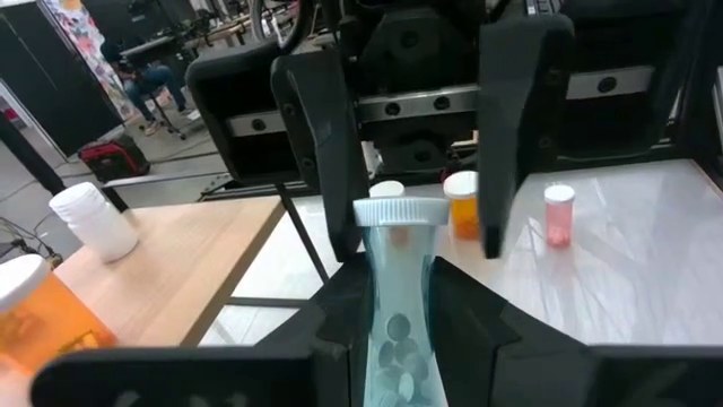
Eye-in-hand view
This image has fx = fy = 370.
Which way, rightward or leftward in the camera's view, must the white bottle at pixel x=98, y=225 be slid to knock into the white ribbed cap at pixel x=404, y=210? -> Rightward.
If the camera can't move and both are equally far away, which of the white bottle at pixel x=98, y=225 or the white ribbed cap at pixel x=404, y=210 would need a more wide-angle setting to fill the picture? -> The white bottle.
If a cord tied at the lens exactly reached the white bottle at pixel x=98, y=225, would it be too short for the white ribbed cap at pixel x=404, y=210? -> No.
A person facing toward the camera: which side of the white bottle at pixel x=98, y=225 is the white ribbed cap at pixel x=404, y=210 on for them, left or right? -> Left.
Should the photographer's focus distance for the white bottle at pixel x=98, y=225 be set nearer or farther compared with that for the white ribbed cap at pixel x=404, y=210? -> Farther.
